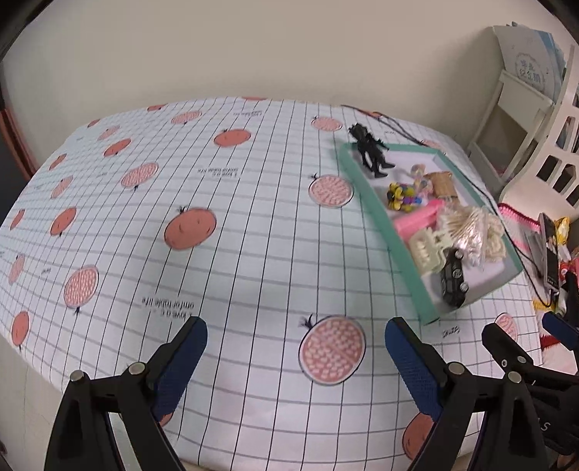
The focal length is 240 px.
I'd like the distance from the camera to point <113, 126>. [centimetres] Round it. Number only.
48

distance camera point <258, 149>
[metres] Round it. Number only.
0.38

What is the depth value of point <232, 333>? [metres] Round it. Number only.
0.21

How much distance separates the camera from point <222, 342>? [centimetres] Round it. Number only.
20

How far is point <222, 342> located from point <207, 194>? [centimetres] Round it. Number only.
20

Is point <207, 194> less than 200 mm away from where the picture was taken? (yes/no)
no

